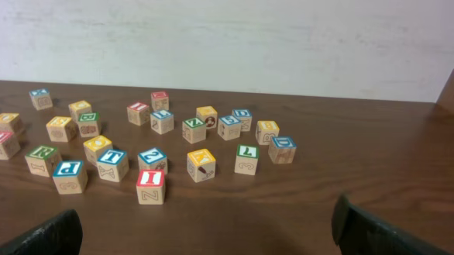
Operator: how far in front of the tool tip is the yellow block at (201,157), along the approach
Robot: 0.223 metres
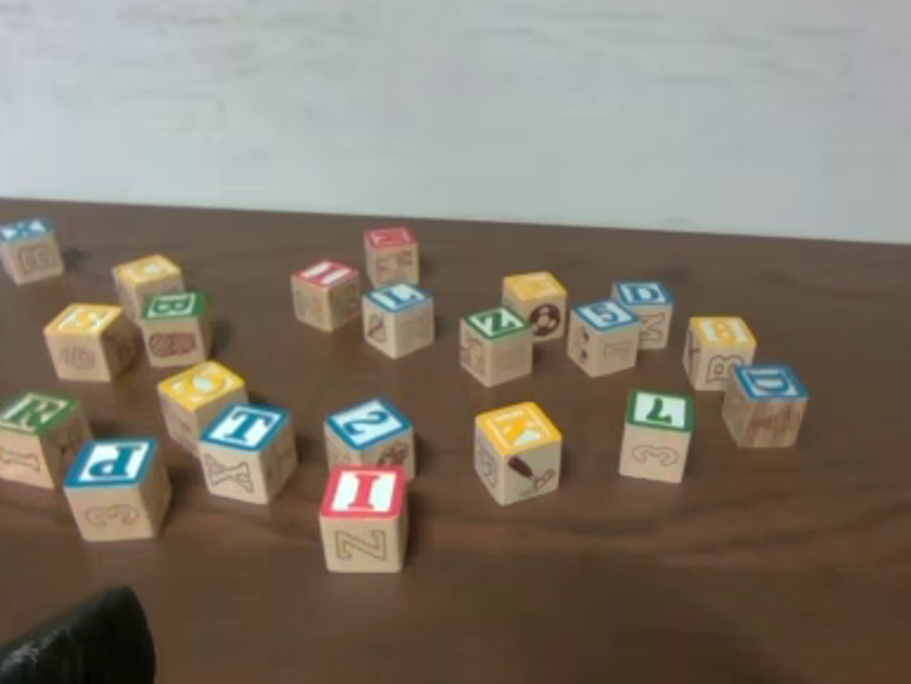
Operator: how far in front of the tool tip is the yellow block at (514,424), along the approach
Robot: 0.227 metres
